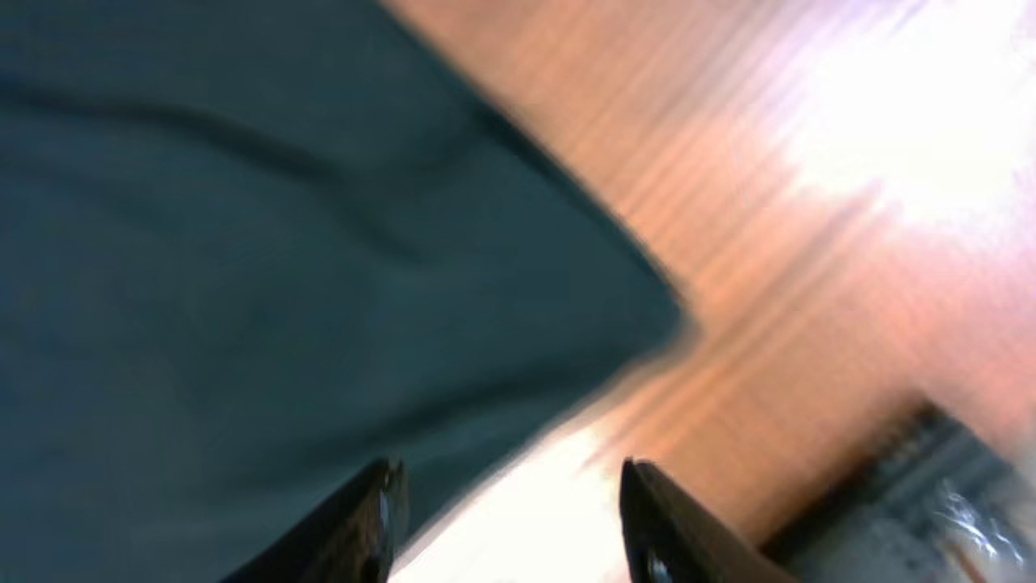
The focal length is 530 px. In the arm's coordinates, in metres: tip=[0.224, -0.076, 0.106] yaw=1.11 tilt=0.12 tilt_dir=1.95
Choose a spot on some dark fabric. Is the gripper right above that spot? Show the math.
Dark fabric: at (326, 285)
Going straight down, the gripper lands at: (491, 278)
Error right in the image: about -0.064 m
Error up in the image: about -0.003 m
Image right, in the arm's axes = (cos(yaw), sin(yaw)) = (cos(1.11), sin(1.11)) = (0.445, 0.896)
Image up, in the arm's axes = (-sin(yaw), cos(yaw)) = (-0.896, 0.445)
Move = error right * image right + error up * image up = -0.064 * (0.445, 0.896) + (-0.003) * (-0.896, 0.445) = (-0.026, -0.059) m
New position = tip + move = (0.224, -0.076) + (-0.026, -0.059) = (0.198, -0.135) m
Distance to move = sqrt((-0.026)^2 + (-0.059)^2) = 0.064 m
Lined up (within 0.02 m)? 0.064 >= 0.02, so no
